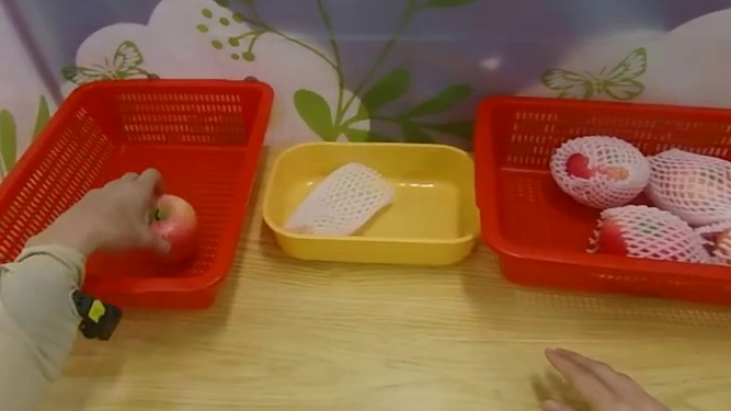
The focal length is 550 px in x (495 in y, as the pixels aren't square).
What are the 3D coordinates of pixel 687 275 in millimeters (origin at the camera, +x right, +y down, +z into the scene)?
(291, 69, 533)

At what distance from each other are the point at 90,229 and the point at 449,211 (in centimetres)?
39.4

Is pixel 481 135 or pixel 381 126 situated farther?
pixel 381 126

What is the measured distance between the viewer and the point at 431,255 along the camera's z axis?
62.0 cm

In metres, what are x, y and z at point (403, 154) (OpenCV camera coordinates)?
(0.047, -0.072, 0.688)

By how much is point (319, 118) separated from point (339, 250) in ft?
0.741

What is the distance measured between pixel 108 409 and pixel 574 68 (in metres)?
0.625

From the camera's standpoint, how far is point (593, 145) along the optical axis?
626mm

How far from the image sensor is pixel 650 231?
0.556m

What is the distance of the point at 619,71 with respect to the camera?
624 mm

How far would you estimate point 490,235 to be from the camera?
1.754 ft

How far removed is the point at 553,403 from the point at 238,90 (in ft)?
1.654

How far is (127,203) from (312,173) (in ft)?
0.788

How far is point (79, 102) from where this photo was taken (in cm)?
68.3

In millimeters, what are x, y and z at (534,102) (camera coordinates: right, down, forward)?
(200, -136, 655)

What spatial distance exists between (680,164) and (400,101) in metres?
0.325

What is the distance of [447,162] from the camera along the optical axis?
69.5 centimetres

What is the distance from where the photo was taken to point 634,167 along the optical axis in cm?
61.1

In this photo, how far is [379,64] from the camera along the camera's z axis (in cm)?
64.7
